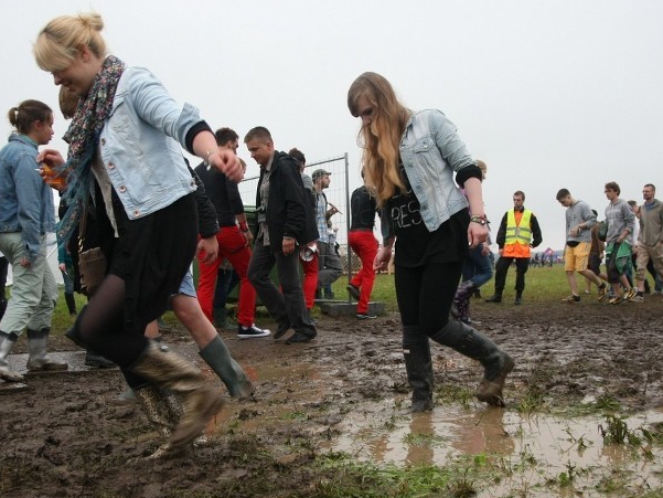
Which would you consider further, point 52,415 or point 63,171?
point 52,415

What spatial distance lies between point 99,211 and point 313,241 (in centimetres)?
489

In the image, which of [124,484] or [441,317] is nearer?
[124,484]

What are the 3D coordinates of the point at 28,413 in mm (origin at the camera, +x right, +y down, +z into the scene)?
(-1798, 974, 4345)

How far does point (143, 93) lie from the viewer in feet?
10.1

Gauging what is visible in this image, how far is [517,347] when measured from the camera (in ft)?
23.5

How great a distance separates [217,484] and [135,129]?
4.88 feet

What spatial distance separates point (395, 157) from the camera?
4.12 m

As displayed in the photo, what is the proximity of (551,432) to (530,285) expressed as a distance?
17301 millimetres

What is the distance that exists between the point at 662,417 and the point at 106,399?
10.9 ft

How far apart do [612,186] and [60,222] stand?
12.4 meters

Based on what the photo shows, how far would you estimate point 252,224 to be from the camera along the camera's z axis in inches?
424

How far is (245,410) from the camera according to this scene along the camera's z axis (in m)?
4.34

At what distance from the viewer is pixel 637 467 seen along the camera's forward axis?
295 centimetres

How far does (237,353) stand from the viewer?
7.19 metres

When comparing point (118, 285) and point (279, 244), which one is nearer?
point (118, 285)

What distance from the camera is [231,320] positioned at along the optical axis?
10267 mm

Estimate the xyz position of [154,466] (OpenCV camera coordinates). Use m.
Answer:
(-0.73, 0.90, 3.06)

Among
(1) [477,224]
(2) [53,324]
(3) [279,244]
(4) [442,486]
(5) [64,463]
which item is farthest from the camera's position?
(2) [53,324]

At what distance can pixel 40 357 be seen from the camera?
5.90 metres

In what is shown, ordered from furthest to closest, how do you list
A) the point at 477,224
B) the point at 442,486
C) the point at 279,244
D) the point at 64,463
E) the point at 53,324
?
the point at 53,324 > the point at 279,244 > the point at 477,224 > the point at 64,463 > the point at 442,486

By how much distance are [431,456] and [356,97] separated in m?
2.04

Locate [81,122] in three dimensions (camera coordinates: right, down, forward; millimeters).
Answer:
(-1080, -547, 3186)
